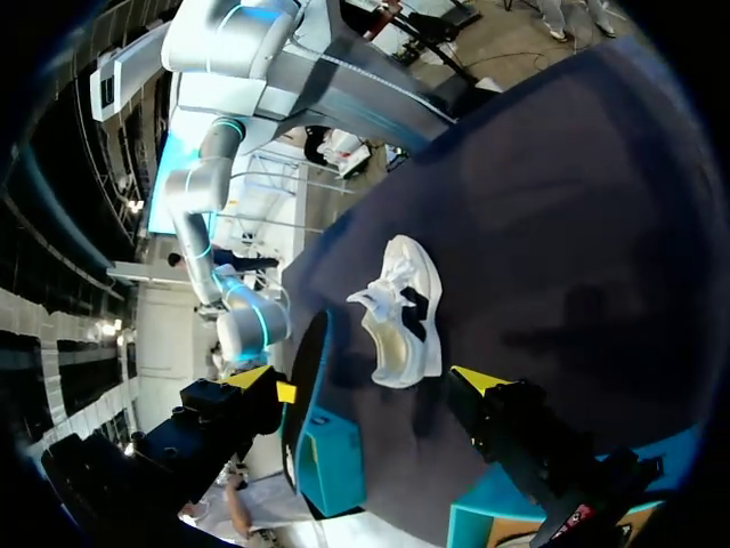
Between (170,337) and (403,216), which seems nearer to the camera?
(403,216)

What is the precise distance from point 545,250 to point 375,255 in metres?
0.404

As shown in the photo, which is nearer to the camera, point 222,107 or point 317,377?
point 317,377

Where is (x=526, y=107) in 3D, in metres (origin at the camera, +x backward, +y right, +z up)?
(-0.278, 0.297, 0.312)

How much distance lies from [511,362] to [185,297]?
6.977 meters

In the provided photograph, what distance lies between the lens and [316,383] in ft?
0.748

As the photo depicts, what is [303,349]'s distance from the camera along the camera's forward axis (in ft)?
0.945

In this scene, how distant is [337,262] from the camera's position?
30.16 inches

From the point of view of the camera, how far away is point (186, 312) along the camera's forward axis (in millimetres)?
5133

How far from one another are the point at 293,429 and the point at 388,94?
885mm

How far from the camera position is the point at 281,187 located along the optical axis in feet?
10.961

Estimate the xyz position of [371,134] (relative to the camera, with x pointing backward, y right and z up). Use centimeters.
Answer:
(-78.9, 3.0, 54.4)

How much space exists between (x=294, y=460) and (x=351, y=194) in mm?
2287

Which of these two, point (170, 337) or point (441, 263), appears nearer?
point (441, 263)

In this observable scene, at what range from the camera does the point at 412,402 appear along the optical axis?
45.2 cm

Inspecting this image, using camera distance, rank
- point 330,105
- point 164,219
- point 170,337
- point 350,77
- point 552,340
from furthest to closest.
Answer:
point 170,337
point 164,219
point 330,105
point 350,77
point 552,340

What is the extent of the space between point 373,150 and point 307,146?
0.952 m

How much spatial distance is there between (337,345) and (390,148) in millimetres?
1106

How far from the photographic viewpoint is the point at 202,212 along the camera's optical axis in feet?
1.621

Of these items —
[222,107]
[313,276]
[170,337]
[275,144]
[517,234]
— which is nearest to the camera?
[517,234]

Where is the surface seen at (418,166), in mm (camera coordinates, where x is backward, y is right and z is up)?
(-508, 128, 263)

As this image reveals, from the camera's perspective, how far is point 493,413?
6.1 centimetres

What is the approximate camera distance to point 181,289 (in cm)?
513.0
